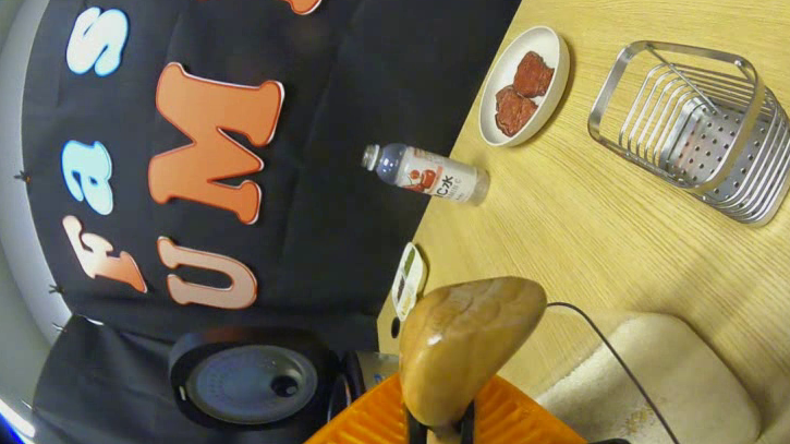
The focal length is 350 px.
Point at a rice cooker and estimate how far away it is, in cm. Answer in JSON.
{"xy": [260, 382], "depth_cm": 37.9}
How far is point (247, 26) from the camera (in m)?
0.519
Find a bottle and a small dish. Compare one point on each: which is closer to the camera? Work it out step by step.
Bottle: pixel (426, 174), depth ≈ 46.8 cm
Small dish: pixel (409, 279), depth ≈ 72.7 cm
Depths: 46.8 < 72.7
Closer to the camera: bottle
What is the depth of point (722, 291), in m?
0.155
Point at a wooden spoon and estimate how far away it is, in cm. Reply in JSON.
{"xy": [460, 345], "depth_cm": 8.3}
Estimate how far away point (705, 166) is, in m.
0.178
